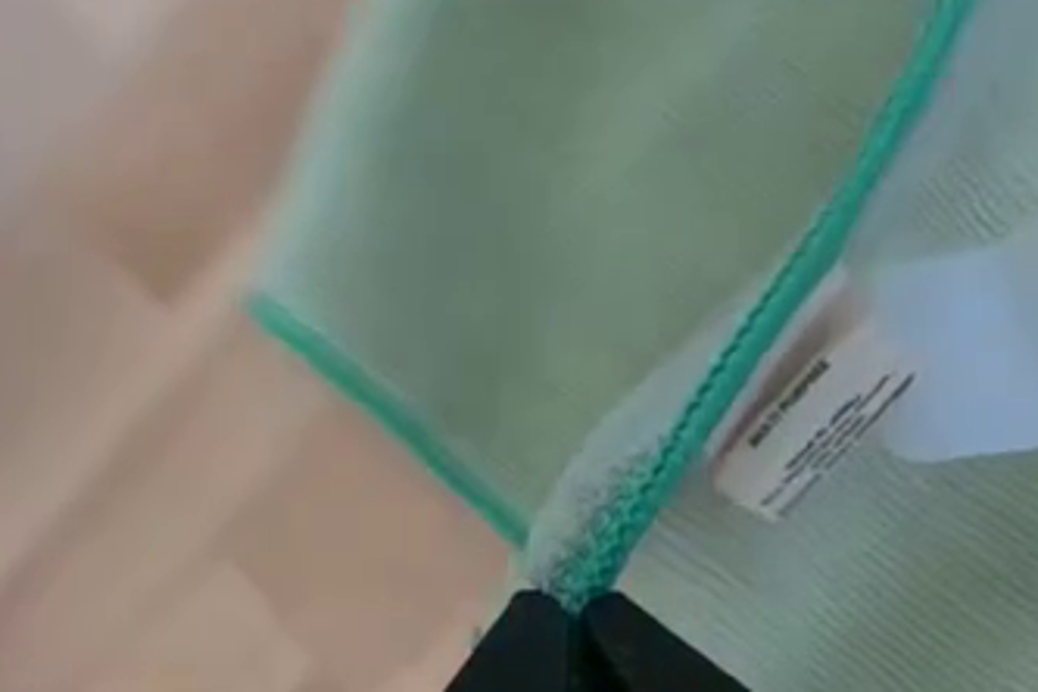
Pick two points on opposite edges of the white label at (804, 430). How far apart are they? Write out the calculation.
True size ≈ 3.8 cm
Edge pixels: (735, 500), (889, 346)
Size in pixels = √((889 − 735)² + (500 − 346)²) = 218 px
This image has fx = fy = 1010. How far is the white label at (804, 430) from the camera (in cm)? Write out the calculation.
Depth = focal length × true size ÷ size in pixels = 1010 × 3.8 ÷ 218 = 17.6 cm
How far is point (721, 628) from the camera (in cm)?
18.6
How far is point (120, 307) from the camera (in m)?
0.217
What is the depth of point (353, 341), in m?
0.206
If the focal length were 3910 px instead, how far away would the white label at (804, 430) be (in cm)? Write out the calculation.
Depth = focal length × true size ÷ size in pixels = 3910 × 3.8 ÷ 218 = 68.2 cm
